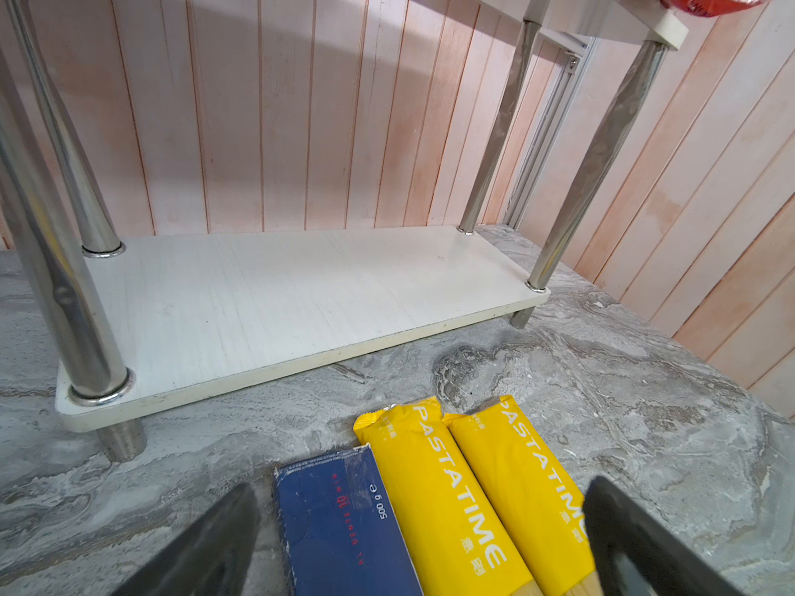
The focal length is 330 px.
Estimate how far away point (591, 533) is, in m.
0.09
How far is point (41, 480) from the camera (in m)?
0.22
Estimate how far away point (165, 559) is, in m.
0.07
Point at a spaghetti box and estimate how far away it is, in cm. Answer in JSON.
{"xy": [334, 520], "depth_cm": 20.9}
